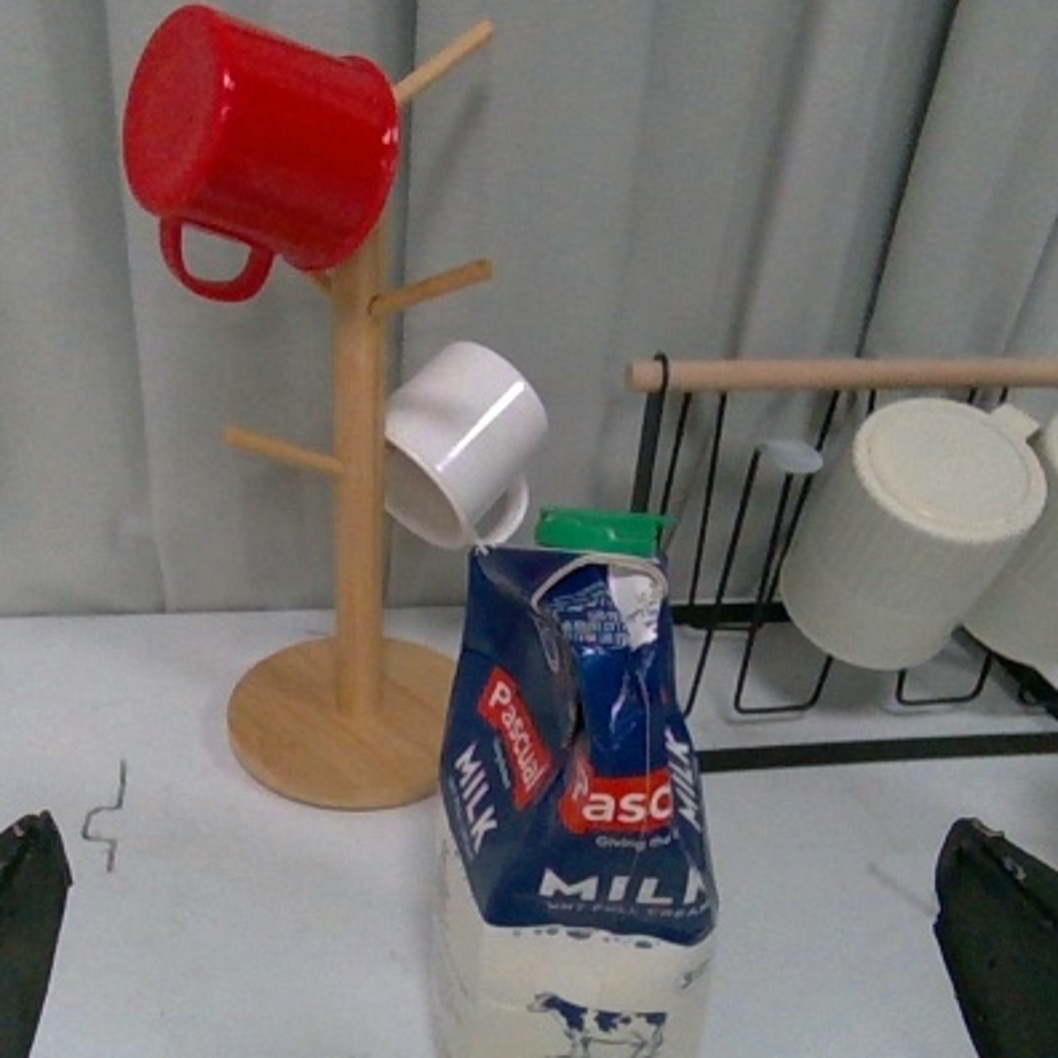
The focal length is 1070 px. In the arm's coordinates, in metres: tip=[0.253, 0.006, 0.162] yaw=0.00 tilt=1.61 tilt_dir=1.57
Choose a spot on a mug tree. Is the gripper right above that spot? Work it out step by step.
Mug tree: at (362, 476)
Where the gripper would land: below the image
Gap right in the image ~ -0.015 m
Gap up in the image ~ 0.336 m
Image right, in the arm's axes = (cos(yaw), sin(yaw)) = (cos(0.00), sin(0.00)) = (1.000, 0.000)
Image up, in the arm's axes = (-sin(yaw), cos(yaw)) = (0.000, 1.000)
Move = gap right * image right + gap up * image up = -0.015 * (1.000, 0.000) + 0.336 * (0.000, 1.000) = (-0.015, 0.336) m
Target = tip + move = (0.253, 0.006) + (-0.015, 0.336) = (0.238, 0.342) m
Distance to move = sqrt((-0.015)**2 + 0.336**2) = 0.336 m
Lined up (within 0.02 m)? 0.336 >= 0.02, so no
